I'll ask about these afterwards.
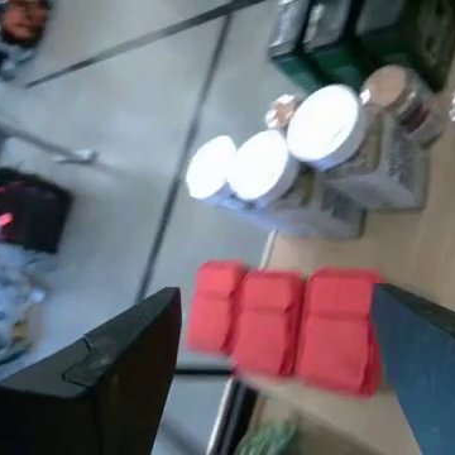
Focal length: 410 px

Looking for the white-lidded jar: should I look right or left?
Right.
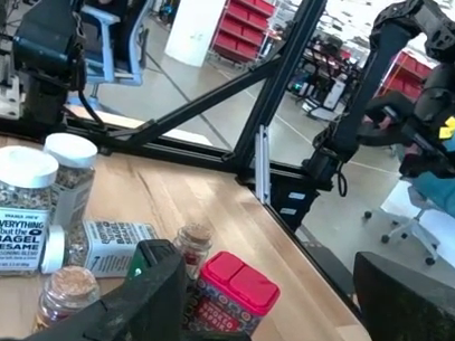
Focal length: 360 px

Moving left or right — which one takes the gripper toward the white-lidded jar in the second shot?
Left.
